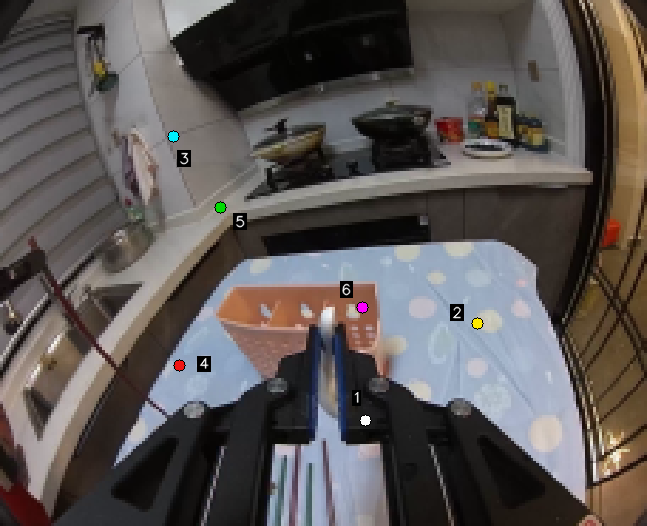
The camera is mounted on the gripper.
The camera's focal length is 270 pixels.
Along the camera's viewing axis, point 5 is 101.6cm out.
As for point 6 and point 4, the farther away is point 4.
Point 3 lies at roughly 80.4cm from the camera.
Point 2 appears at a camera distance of 35.0cm.
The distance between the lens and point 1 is 6.1cm.
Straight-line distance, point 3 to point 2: 107.9cm.
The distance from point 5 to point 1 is 108.1cm.
